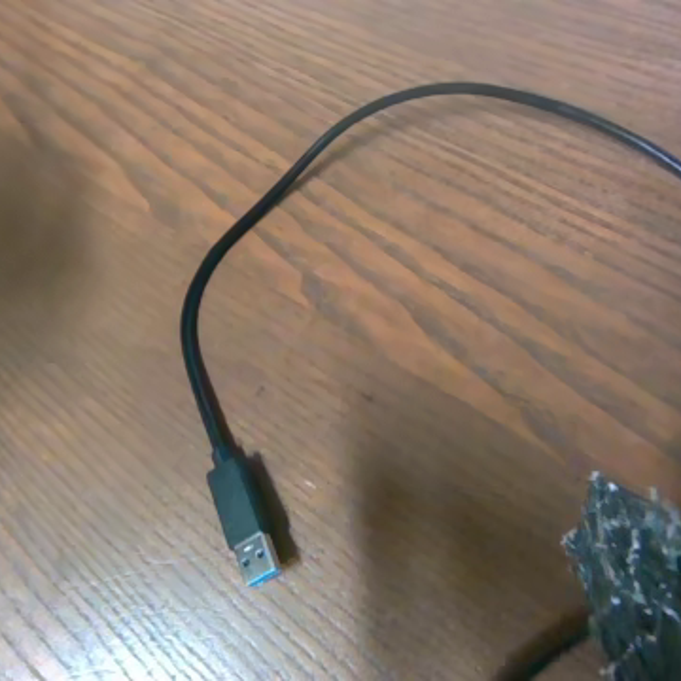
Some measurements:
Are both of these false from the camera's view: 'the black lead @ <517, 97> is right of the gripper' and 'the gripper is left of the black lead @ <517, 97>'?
No.
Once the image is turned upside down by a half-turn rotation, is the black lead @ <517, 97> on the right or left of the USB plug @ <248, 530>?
Left.
